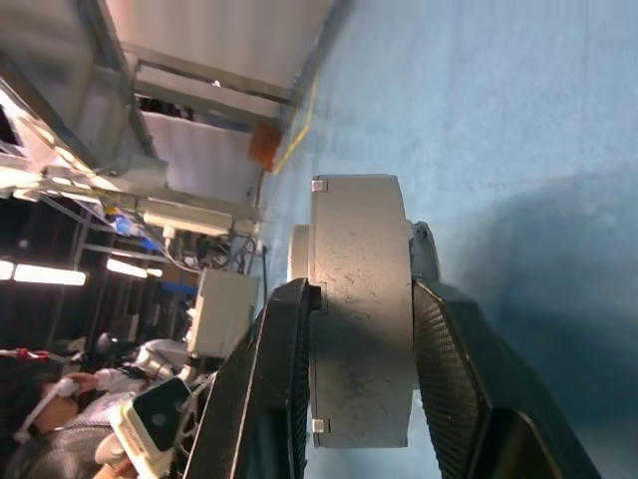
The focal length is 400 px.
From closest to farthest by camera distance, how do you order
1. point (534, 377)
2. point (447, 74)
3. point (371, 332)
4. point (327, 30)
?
point (534, 377) → point (371, 332) → point (447, 74) → point (327, 30)

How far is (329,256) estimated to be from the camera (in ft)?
0.315

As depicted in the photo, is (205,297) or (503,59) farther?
(205,297)

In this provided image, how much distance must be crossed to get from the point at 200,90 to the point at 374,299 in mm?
967

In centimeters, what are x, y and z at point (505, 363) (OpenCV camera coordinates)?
(3.1, 2.0, 6.4)

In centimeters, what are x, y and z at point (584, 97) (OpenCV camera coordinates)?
(9.7, -5.2, 14.1)

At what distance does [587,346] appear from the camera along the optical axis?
0.393 feet

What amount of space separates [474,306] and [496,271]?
9.9 centimetres

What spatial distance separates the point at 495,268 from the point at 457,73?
0.124 metres

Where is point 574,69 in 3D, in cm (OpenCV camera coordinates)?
(9.8, -6.5, 14.8)

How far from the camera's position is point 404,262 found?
9.4 centimetres

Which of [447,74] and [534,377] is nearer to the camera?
[534,377]

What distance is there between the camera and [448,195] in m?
0.210

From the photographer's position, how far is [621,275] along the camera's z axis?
11.7cm

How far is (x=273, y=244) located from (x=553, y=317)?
579mm

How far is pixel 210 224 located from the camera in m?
0.902

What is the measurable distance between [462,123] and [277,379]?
0.190 metres

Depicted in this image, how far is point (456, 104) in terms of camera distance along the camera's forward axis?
0.221 meters

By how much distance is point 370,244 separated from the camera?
0.317 feet

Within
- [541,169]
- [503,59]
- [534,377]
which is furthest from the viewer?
[503,59]

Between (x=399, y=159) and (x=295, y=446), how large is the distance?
0.789ft

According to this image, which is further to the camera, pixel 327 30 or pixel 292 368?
pixel 327 30

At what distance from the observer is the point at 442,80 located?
0.240 meters
